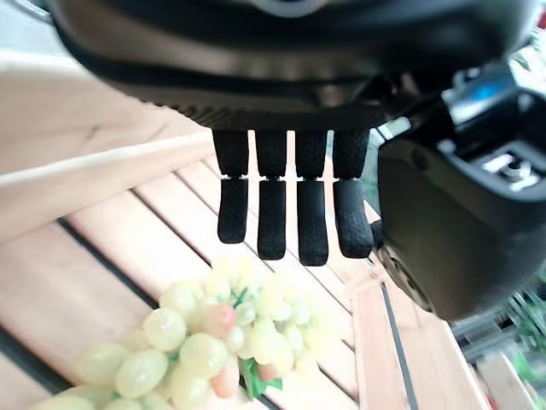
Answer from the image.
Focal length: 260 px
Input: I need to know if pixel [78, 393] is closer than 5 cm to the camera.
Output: No
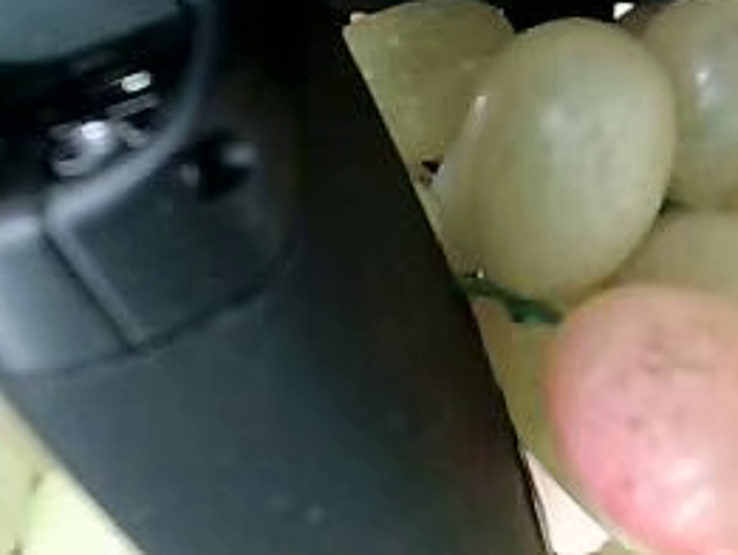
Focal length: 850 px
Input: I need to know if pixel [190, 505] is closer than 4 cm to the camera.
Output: No
